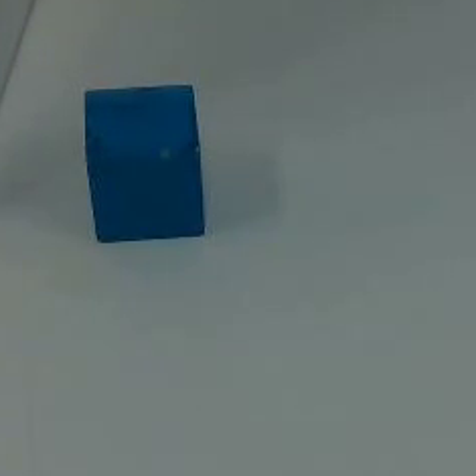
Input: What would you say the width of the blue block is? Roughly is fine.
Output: About 5cm across.
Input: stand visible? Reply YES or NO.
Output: NO
